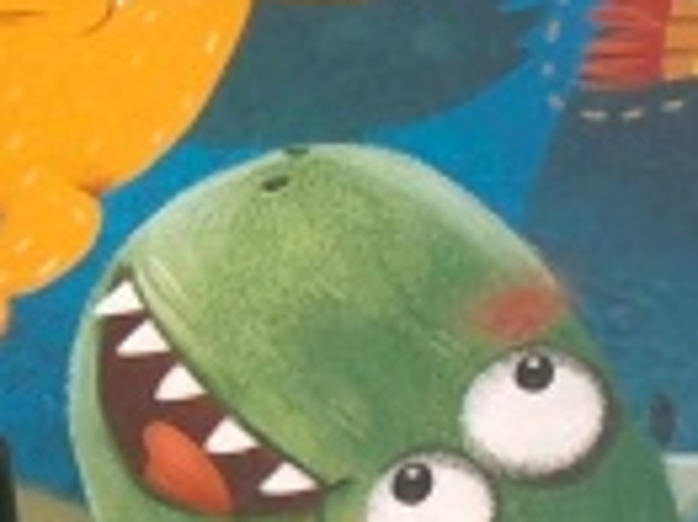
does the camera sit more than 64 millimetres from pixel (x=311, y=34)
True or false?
true

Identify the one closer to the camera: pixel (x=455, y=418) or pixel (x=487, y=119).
pixel (x=455, y=418)

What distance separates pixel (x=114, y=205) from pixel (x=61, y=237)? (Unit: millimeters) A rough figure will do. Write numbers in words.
six millimetres

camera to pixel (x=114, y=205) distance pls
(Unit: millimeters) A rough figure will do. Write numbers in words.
one hundred twenty-two millimetres

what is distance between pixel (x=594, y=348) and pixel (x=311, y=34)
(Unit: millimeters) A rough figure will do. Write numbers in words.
fifty-five millimetres

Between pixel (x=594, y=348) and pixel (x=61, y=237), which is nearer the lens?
pixel (x=594, y=348)

